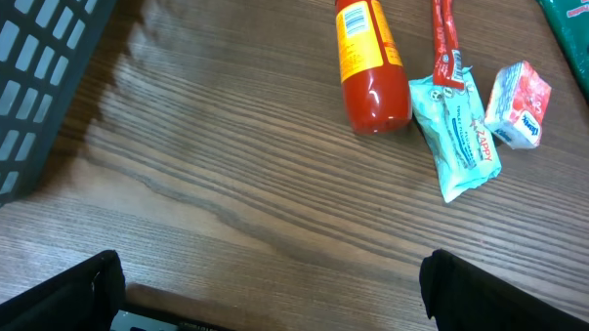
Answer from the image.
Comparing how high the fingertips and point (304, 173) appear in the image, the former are lower.
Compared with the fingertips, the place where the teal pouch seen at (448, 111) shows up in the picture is higher.
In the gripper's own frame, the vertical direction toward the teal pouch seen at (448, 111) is down.
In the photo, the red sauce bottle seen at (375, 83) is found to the right of the gripper.
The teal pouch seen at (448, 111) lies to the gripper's right.
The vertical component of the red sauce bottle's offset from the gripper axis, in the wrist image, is 6 mm up.
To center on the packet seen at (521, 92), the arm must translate right.
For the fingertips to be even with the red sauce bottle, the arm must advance 213 mm.
